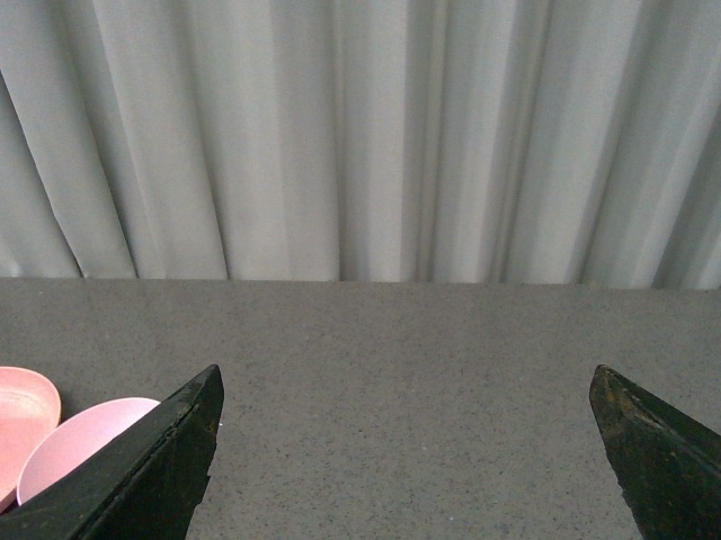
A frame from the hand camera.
Depth of the surface at (x=540, y=261) from the viewer, in centimetres? Leave out the unit.
Answer: 69.7
Checking: how far is the surface at (x=322, y=307) from the surface at (x=595, y=399), in centimetres? Leave out the unit.
Answer: 54.3
Checking: how far is the surface at (x=421, y=389) from my camera right now, in centimetres? Leave out the unit.
Answer: 49.2
